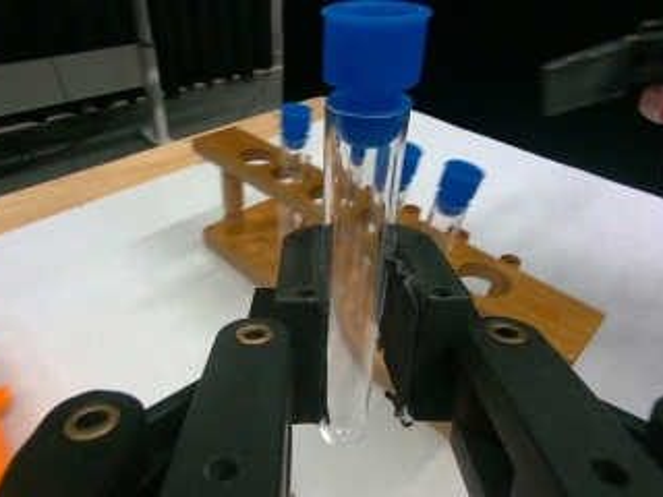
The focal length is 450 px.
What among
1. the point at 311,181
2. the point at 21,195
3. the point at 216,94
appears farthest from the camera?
the point at 216,94

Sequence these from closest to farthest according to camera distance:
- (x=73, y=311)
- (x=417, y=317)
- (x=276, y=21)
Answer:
(x=417, y=317)
(x=73, y=311)
(x=276, y=21)

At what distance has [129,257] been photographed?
317 millimetres

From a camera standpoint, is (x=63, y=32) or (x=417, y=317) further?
(x=63, y=32)

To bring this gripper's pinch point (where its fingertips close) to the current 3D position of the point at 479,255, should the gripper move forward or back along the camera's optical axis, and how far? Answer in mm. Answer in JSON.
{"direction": "forward", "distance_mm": 94}

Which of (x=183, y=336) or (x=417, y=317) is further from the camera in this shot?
(x=183, y=336)

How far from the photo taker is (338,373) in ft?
0.31

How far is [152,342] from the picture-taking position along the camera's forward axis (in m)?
0.26

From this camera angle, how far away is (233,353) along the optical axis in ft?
0.22

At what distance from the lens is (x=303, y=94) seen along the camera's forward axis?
1539mm

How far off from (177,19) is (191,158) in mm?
1994

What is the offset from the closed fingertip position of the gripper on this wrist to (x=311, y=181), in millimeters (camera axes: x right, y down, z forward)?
(-15, -45, 136)

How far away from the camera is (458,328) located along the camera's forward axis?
0.251 feet

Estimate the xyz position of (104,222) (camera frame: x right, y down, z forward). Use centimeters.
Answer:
(-18.1, -2.1, 35.0)

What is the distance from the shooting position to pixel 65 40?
5.809ft

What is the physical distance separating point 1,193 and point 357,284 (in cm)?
181.6

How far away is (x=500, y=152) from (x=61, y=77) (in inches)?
60.92

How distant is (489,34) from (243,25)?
174.9cm

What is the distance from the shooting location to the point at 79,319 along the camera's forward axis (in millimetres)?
269

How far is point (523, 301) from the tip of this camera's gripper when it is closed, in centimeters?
10.2

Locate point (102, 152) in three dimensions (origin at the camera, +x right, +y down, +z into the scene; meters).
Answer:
(-0.917, -0.386, 1.756)

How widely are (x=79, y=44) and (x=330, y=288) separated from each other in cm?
221.0

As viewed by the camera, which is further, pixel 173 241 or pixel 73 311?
pixel 173 241

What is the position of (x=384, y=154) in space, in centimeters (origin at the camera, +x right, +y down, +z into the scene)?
(0.8, -1.4, 6.6)

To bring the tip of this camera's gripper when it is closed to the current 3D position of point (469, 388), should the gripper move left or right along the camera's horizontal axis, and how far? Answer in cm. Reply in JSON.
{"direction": "right", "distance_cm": 1.8}

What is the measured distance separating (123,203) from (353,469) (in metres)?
0.28

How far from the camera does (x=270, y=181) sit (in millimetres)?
248
